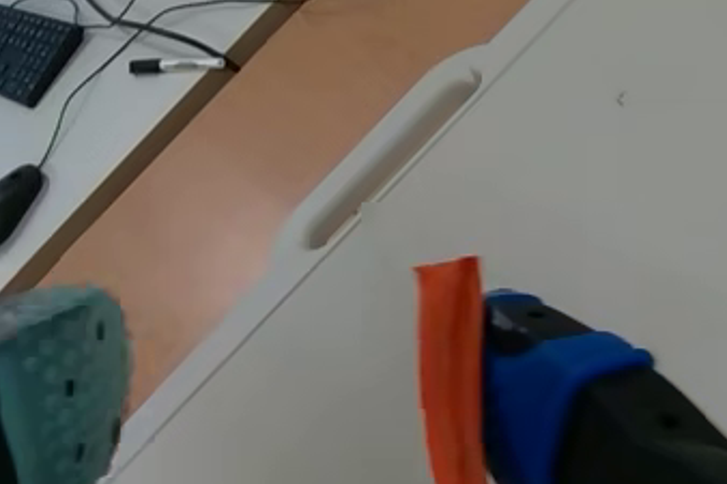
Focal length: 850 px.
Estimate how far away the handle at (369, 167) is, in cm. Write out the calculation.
Real span ≈ 12.2 cm
Edges: (285, 252), (482, 54)
Span in the image = √((482 - 285)² + (252 - 54)²) = 279 px
Depth = focal length × real span / span in the image = 850 × 12.2 / 279 = 37.2 cm
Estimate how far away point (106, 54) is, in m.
0.960
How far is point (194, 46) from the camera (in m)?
0.869
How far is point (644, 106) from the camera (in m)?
0.311
